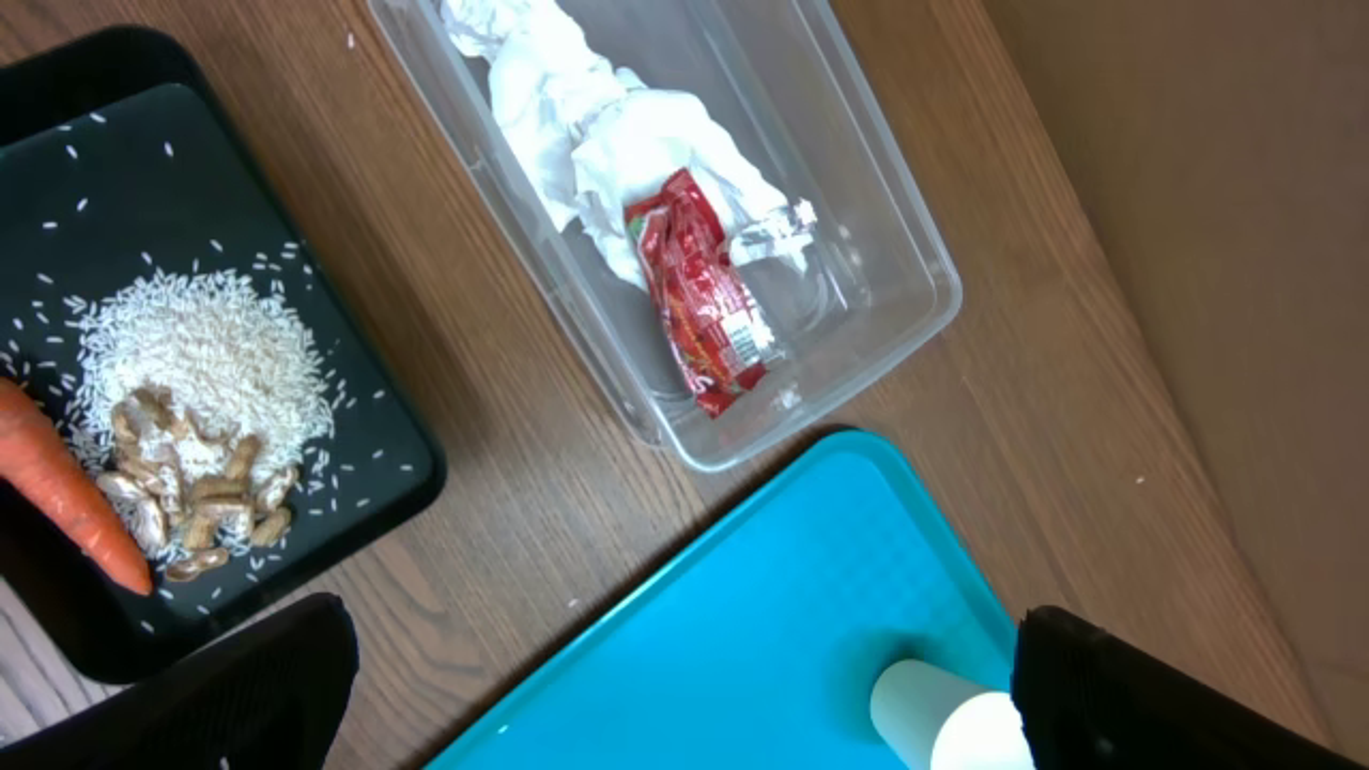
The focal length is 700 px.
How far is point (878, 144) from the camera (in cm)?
36.8
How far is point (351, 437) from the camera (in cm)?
38.0
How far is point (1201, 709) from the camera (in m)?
0.07
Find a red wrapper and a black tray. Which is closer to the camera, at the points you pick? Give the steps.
Red wrapper: pixel (719, 334), depth ≈ 39.7 cm
Black tray: pixel (182, 204), depth ≈ 35.8 cm
Comparison: 35.8 < 39.7
Answer: black tray
